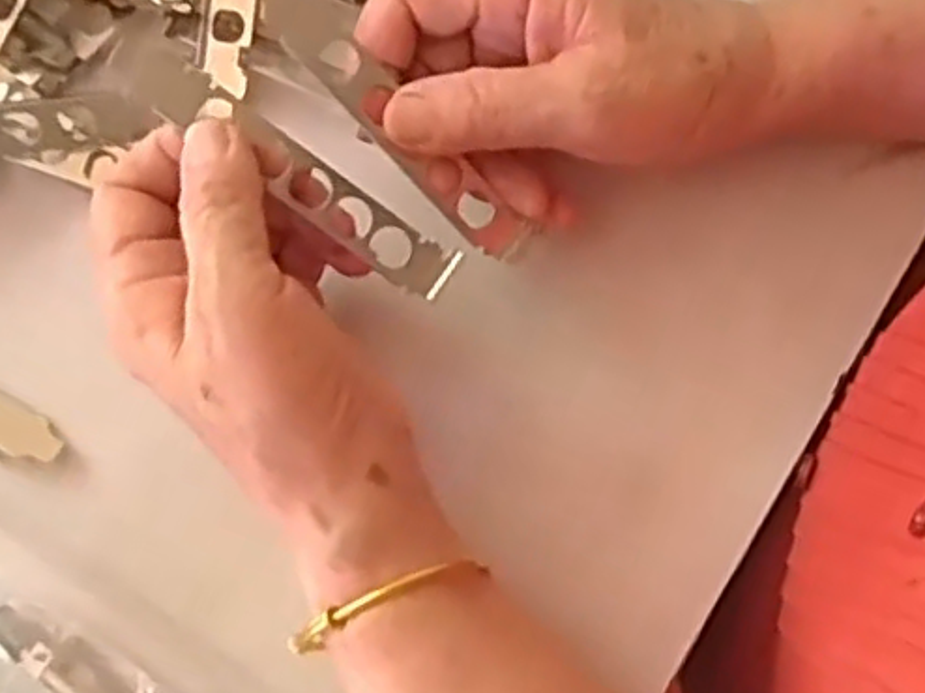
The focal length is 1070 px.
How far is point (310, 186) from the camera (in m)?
0.336
